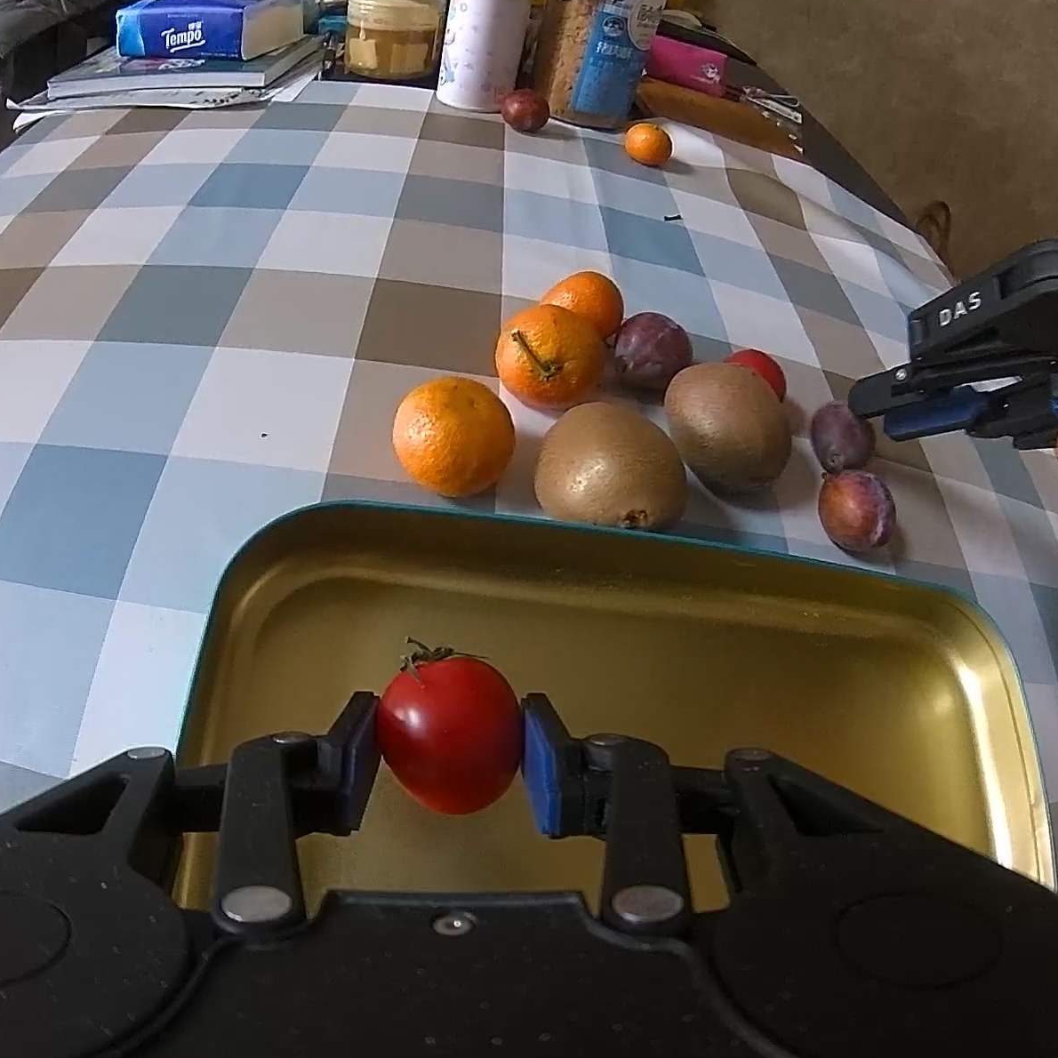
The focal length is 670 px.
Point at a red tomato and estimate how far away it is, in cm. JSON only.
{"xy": [447, 743], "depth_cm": 13.3}
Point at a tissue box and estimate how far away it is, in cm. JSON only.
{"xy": [202, 28], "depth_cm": 42.2}
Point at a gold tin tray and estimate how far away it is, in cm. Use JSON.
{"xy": [717, 615], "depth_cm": 22.9}
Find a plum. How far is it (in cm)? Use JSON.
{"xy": [839, 435], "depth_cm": 26.4}
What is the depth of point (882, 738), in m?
0.21
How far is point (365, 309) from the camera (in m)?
0.30
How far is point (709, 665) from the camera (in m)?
0.22
